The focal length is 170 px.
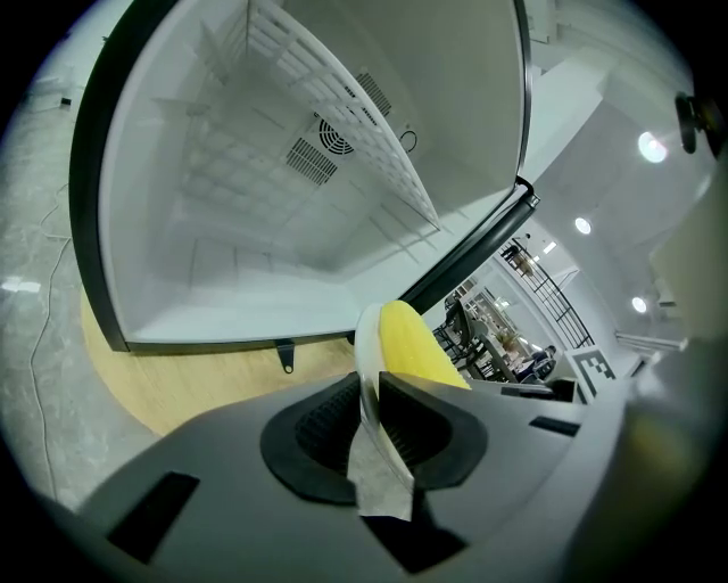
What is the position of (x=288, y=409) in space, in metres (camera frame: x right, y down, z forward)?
(-0.033, 0.050, 0.061)

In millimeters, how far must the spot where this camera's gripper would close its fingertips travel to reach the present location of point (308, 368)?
206

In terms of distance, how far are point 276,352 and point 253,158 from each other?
11.98 inches

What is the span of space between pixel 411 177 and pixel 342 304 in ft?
0.909

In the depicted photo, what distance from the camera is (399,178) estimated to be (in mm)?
213

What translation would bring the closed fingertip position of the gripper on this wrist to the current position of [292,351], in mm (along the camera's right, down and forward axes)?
(-121, 40, 138)

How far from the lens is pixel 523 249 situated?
14.035 feet

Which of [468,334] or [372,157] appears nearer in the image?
[372,157]

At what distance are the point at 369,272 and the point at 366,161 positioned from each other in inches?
8.84

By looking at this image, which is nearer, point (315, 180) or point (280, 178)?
point (280, 178)

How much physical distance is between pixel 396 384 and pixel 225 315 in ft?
0.664

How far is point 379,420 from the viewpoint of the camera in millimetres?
102

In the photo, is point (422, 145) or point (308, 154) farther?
point (422, 145)

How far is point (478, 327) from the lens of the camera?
240.5 centimetres

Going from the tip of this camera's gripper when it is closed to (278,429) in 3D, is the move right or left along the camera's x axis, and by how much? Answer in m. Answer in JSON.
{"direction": "left", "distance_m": 0.039}

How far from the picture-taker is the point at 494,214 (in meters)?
0.264

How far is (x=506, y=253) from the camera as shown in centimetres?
457.9

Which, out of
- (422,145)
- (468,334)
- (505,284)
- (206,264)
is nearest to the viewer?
(206,264)

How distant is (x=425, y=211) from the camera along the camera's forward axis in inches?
10.50

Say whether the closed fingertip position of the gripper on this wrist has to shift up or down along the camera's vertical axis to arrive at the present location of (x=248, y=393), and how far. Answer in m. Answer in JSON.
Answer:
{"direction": "down", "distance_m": 0.078}

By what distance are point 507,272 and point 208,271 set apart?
6.406m

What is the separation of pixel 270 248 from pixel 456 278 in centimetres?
37.2

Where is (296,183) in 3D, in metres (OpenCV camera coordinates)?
(-0.124, -0.191, 0.265)

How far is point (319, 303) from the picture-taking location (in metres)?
0.320

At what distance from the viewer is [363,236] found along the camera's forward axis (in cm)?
39.5

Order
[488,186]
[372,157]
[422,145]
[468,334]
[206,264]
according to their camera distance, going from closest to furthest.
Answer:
1. [206,264]
2. [372,157]
3. [488,186]
4. [422,145]
5. [468,334]

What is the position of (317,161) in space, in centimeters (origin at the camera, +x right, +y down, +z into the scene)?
(-8.3, -22.6, 25.1)
